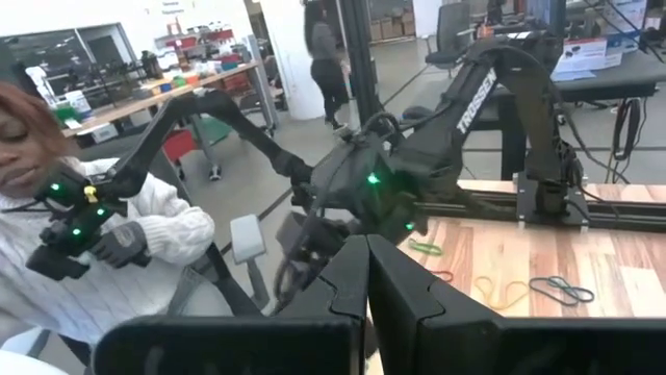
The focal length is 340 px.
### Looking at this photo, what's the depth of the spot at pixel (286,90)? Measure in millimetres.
4601

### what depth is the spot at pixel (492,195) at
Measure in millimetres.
797

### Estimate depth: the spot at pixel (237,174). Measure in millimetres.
3663

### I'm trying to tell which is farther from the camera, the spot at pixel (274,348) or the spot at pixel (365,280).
spot at pixel (365,280)

